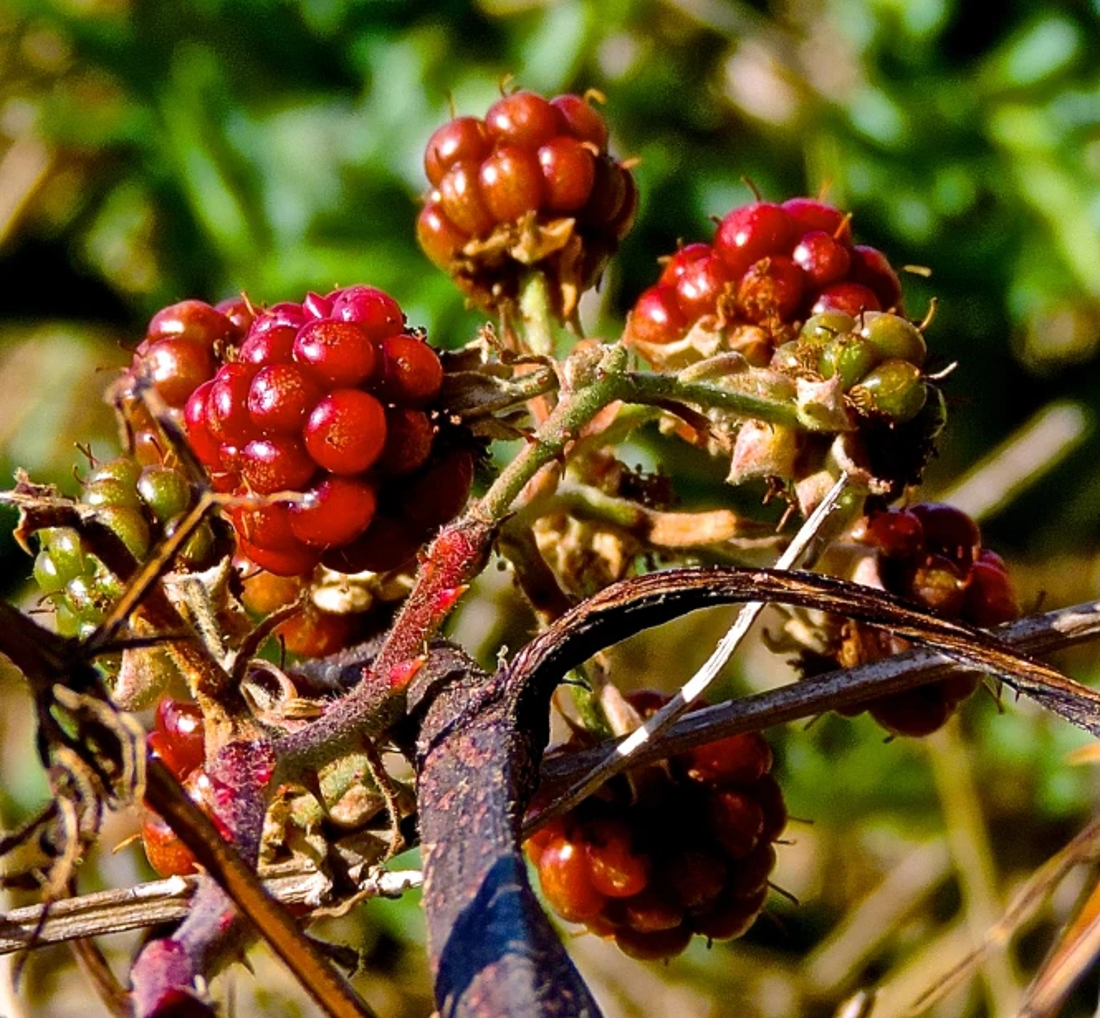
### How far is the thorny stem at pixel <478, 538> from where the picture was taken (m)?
0.119 m.

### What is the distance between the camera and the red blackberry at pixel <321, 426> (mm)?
123 mm.

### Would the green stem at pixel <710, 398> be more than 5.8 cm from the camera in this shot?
Yep.

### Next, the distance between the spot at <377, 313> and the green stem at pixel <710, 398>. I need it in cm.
1.9 cm.

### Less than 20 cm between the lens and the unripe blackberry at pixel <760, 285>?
Yep.

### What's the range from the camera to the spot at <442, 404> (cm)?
12.9 cm.

